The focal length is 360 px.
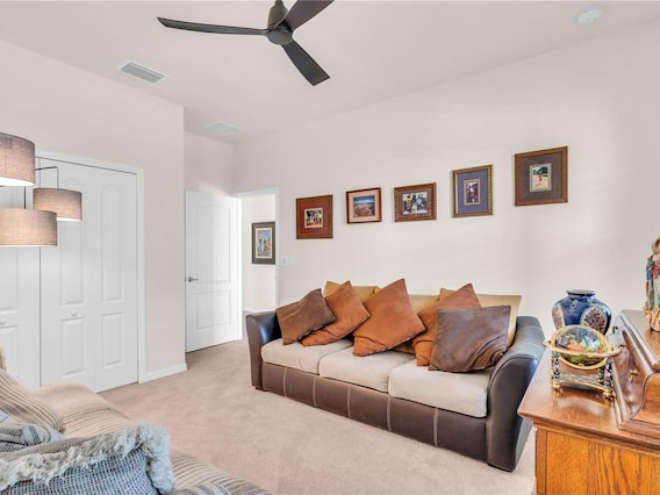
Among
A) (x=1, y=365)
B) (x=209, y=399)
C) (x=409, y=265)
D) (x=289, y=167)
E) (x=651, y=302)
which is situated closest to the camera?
(x=651, y=302)

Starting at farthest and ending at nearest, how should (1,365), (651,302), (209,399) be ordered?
1. (209,399)
2. (1,365)
3. (651,302)

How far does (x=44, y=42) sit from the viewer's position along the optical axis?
2845mm

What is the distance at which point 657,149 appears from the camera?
2477 mm

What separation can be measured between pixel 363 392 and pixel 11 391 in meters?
1.92

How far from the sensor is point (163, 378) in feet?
12.1

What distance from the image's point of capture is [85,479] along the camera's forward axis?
1.91 feet

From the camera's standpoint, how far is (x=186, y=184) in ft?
15.7

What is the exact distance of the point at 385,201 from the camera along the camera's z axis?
3.86 meters

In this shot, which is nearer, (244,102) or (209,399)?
(209,399)

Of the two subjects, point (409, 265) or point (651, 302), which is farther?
point (409, 265)

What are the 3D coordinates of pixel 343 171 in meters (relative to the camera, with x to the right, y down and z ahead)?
(0.16, -0.89, 4.17)

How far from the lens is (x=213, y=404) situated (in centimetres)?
297

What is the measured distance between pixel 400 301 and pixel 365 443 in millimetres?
1079

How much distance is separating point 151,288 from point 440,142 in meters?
3.27

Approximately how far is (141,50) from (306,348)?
2.77 m

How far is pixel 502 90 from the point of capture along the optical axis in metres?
3.12

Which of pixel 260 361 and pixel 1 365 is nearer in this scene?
pixel 1 365

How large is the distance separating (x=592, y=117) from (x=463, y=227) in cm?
128

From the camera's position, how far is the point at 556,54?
2.86m

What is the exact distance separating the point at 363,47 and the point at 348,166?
1463 millimetres

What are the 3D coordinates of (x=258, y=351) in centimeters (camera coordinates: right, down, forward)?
(-64, 94, 325)

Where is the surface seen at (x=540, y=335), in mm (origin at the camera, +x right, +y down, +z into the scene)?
(1425, 592, 2368)
